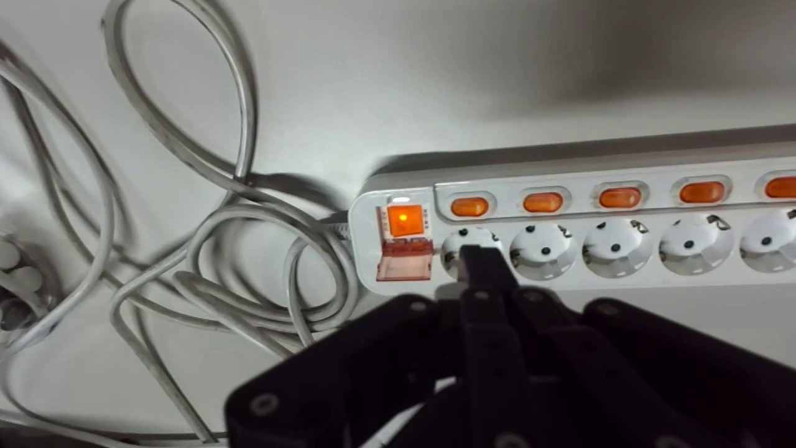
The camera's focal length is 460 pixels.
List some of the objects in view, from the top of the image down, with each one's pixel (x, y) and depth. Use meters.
- white power strip: [726, 215], 0.256 m
- white power cable: [270, 330], 0.367 m

